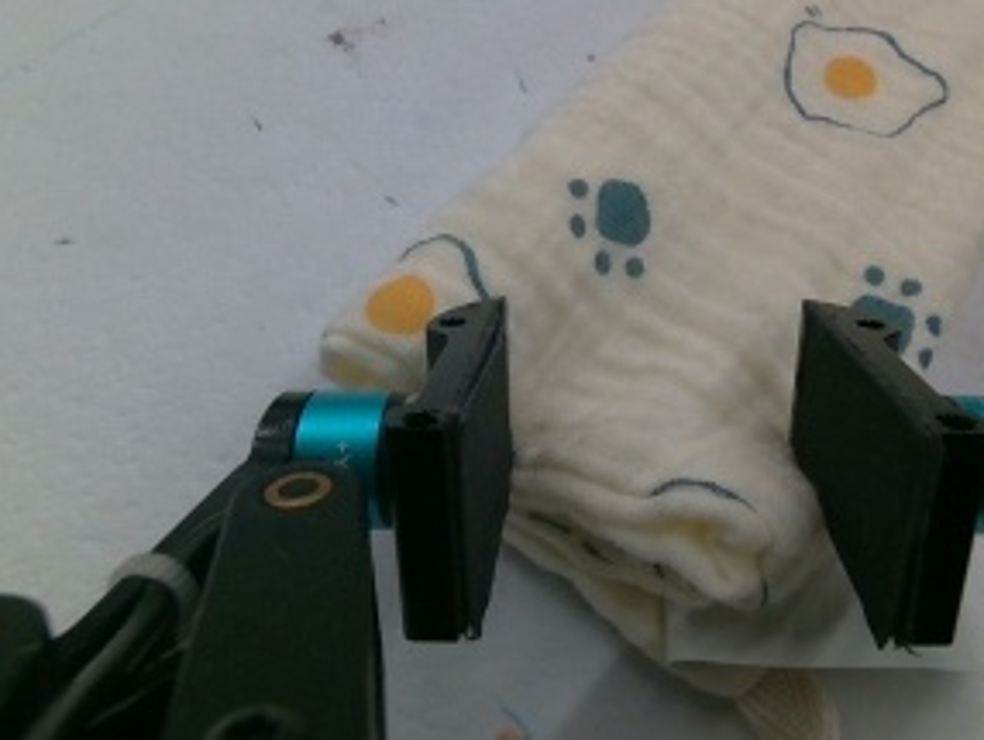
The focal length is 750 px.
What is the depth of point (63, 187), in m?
0.13
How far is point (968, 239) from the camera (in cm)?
12.1
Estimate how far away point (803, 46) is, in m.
0.14
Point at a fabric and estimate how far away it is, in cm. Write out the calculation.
Location: (782, 160)
Opposite edges: (640, 36), (939, 335)
Apparent span = sqrt((939 - 640)^2 + (335 - 36)^2) = 423 px
Actual span: about 7.2 cm
Depth = focal length * actual span / apparent span = 750 * 7.2 / 423 = 12.8 cm
